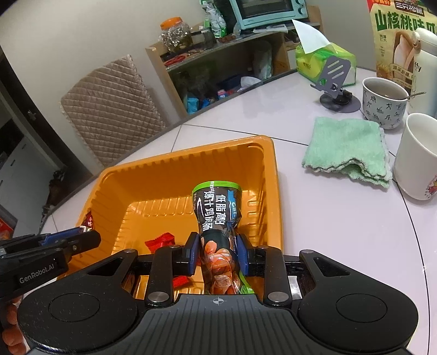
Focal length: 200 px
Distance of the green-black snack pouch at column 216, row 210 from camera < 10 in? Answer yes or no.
Yes
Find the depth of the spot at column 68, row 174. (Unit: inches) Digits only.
90.6
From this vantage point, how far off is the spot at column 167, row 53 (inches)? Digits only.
34.1
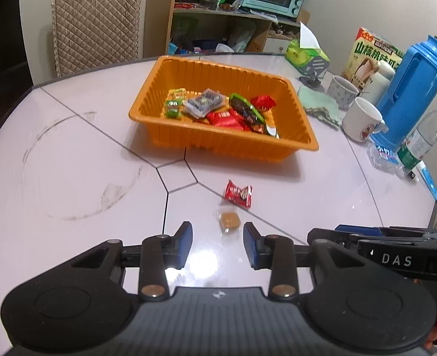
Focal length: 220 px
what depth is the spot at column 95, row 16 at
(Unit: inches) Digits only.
27.5
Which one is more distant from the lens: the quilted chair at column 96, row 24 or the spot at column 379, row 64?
quilted chair at column 96, row 24
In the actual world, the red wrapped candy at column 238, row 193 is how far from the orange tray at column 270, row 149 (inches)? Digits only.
3.6
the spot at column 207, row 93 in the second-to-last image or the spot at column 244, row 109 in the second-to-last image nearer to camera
spot at column 244, row 109 in the second-to-last image
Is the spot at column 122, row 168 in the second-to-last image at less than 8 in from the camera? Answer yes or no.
No
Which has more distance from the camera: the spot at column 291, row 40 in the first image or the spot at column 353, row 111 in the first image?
spot at column 291, row 40 in the first image
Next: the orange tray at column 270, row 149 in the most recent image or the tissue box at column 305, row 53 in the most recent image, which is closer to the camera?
orange tray
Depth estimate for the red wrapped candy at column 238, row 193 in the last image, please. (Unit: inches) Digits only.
11.4
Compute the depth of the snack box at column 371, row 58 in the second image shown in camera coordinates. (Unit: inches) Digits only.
20.2
